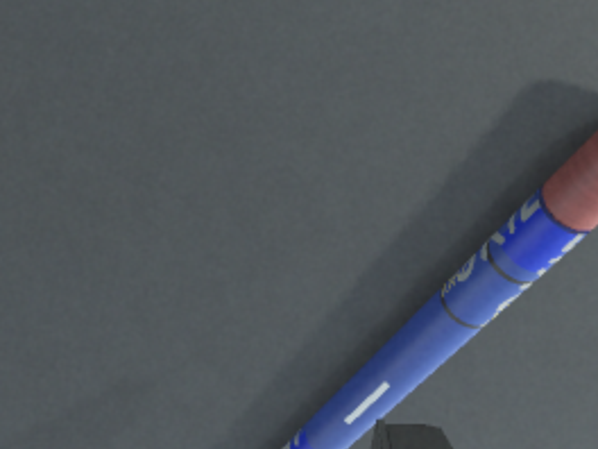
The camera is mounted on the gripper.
How far is the pen at 458,309 from where the picture was taken? Answer in a sentence.
Answer: The depth is 155 mm.
Which lies at the greater depth: the surface at 39,407 or the surface at 141,32? Tell me briefly.
Answer: The surface at 39,407, I'd say.
From where this photo was taken, how far away is the surface at 84,44? Answer in a sentence.
Answer: I'd estimate 101 mm.
How far do you reckon the pen at 458,309 is from the surface at 141,32? Tell me briefly.
Answer: Estimated: 74 mm.
